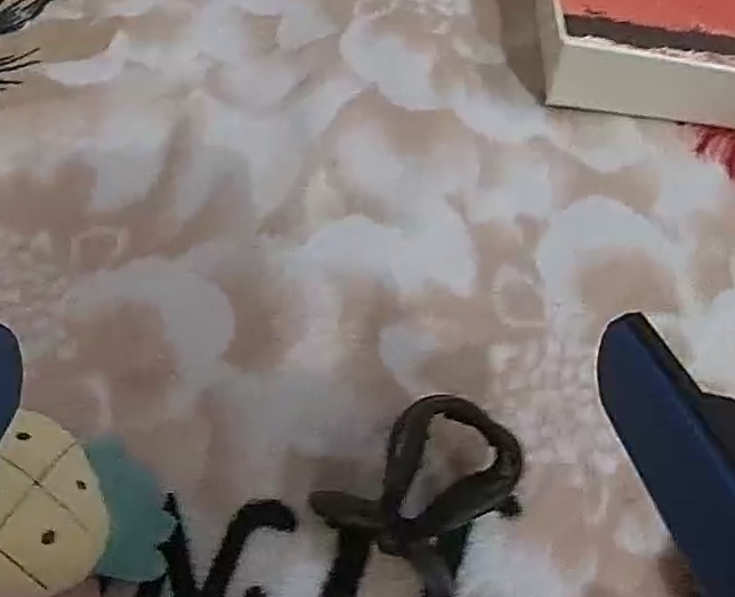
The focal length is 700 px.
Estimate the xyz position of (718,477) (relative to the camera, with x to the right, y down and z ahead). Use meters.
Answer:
(0.045, 0.025, 0.082)

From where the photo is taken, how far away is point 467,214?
251 mm

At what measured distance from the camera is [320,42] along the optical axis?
0.289 m

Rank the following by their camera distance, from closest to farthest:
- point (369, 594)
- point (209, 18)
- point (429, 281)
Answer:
point (369, 594), point (429, 281), point (209, 18)

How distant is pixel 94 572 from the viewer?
17.4cm

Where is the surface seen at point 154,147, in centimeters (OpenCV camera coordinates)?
(-8.2, -5.7, 25.9)

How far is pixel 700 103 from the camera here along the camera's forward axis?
0.871 ft

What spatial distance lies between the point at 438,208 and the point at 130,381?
0.399 feet

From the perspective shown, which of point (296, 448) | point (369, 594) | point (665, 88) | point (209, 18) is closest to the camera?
point (369, 594)

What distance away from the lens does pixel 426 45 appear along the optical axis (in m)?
0.289

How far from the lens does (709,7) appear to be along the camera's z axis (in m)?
0.316

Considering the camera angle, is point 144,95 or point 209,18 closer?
point 144,95

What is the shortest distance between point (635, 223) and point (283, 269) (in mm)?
131

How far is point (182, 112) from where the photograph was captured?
0.268 meters

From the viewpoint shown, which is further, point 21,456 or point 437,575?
point 437,575

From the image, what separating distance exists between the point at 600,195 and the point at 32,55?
0.828 ft

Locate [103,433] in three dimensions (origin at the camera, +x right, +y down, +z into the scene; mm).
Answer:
(-80, 45, 207)

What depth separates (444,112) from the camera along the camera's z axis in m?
0.272

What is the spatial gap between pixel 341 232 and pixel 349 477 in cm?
8.6

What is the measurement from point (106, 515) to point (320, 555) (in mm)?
59

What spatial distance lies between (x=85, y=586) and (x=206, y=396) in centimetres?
7.1

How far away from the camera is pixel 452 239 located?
24.6 centimetres
